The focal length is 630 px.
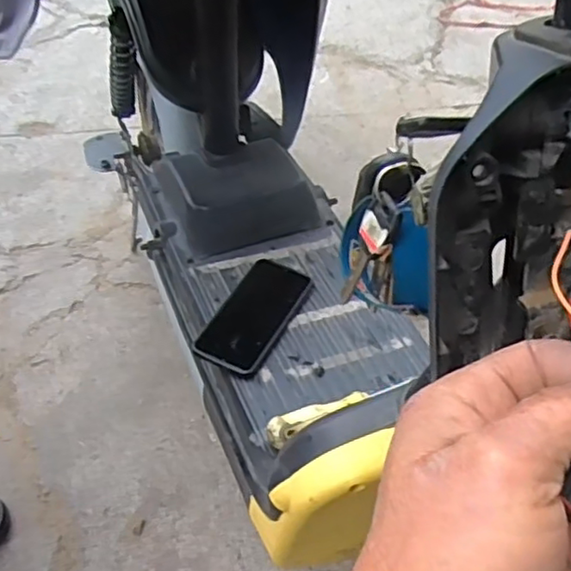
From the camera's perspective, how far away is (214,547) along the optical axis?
0.86 meters

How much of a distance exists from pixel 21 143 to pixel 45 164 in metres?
0.13

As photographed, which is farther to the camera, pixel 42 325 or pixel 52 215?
pixel 52 215

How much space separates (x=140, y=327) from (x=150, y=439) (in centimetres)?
22.0

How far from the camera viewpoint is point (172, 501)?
35.88 inches

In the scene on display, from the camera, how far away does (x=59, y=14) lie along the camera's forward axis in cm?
198.4

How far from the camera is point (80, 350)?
109.0cm

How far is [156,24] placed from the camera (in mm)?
770

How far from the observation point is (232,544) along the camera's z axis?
86.0 centimetres

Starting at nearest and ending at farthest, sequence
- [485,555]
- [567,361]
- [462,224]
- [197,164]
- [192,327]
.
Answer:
[485,555] < [567,361] < [462,224] < [192,327] < [197,164]

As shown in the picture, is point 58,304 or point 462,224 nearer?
point 462,224

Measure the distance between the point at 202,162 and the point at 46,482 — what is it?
0.53 m

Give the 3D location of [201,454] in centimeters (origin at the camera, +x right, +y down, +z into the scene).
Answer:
(-13.1, 26.2, 96.0)

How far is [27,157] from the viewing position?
147.7cm

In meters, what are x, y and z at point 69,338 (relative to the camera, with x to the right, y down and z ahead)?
(-0.385, 0.095, 1.098)

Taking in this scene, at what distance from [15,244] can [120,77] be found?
0.47 m

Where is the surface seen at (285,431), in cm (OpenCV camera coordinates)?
(0.0, 13.9, 59.4)

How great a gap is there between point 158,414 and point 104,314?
9.26 inches

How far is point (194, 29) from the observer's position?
2.478ft

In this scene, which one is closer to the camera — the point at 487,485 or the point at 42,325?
the point at 487,485

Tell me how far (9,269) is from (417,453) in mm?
1196

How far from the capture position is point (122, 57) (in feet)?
3.17

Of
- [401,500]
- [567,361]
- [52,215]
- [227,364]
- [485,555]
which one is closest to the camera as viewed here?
[485,555]
